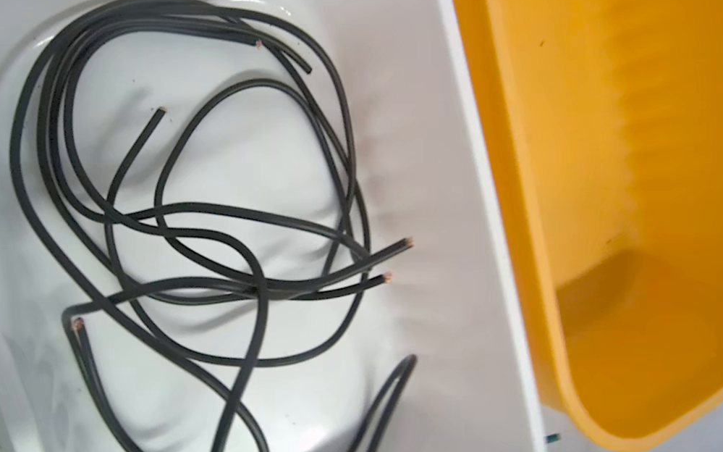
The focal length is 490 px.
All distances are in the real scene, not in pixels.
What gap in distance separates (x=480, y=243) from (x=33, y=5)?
0.549ft

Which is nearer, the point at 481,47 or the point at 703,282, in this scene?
the point at 481,47

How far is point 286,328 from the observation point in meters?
0.210

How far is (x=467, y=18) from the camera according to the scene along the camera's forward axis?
193 millimetres

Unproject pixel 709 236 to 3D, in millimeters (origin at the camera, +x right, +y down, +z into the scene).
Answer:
(175, 6, 311)

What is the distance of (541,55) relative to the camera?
0.968ft

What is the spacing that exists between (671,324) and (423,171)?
186 mm

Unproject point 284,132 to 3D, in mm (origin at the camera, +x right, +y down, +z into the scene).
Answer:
(-35, -37, 209)

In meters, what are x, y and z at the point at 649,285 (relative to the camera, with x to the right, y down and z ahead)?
(0.156, 0.033, 0.327)

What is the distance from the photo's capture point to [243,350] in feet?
0.651

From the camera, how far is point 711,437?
0.386 metres

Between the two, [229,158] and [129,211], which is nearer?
[129,211]

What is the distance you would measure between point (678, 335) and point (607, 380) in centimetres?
5.3

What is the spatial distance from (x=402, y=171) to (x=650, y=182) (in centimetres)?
18.2

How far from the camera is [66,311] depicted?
0.156 m

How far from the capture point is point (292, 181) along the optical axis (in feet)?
0.694

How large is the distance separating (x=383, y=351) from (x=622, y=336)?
14.5 centimetres

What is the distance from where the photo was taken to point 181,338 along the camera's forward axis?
0.183 metres

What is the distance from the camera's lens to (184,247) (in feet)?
0.593

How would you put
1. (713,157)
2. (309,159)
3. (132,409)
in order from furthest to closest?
(713,157) > (309,159) > (132,409)

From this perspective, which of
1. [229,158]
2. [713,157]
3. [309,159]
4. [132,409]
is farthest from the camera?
[713,157]

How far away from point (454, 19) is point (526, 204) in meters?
0.065

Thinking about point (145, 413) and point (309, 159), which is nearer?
point (145, 413)
